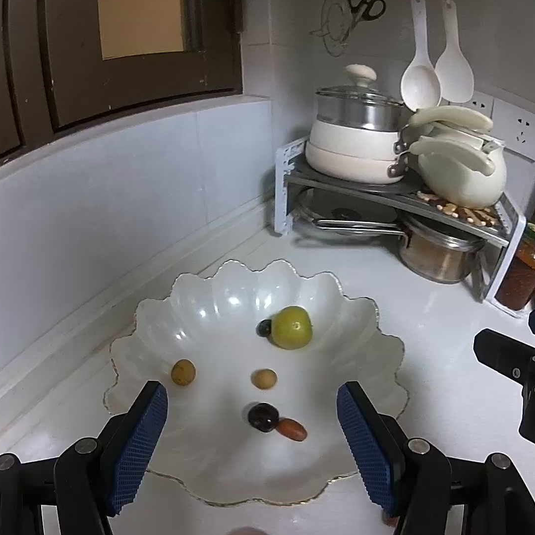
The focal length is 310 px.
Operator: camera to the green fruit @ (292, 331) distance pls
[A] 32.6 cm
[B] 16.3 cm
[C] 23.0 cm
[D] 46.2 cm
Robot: A
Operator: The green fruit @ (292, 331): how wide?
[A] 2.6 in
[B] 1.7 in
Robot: B
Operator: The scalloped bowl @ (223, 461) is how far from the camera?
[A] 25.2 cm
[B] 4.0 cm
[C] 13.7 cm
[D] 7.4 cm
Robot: A
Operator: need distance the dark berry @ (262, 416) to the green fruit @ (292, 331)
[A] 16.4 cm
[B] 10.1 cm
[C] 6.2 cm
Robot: B
